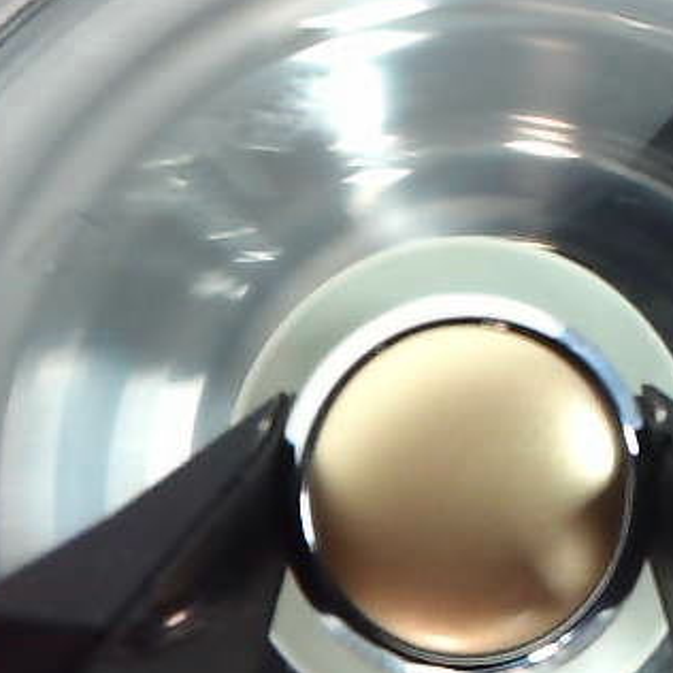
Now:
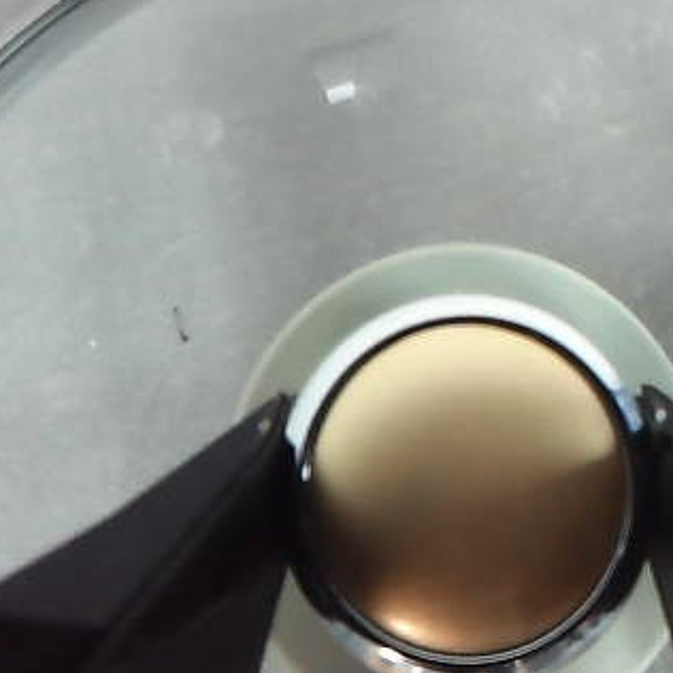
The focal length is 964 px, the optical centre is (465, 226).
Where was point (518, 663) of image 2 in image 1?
moved
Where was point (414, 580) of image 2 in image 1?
moved
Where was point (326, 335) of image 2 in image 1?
moved
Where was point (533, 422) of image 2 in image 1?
moved
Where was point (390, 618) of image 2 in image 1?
moved
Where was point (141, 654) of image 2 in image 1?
on the gripper
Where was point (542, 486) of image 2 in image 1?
moved
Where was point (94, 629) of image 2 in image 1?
on the gripper
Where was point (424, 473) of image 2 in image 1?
moved
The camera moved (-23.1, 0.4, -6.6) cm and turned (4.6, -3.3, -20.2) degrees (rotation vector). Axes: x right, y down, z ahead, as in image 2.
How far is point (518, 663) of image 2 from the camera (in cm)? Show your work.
Match in image 1: it moved, so can't triangulate
Depth ~ 10.5 cm
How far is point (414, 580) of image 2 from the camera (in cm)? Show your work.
Match in image 1: it moved, so can't triangulate
Depth ~ 10.6 cm
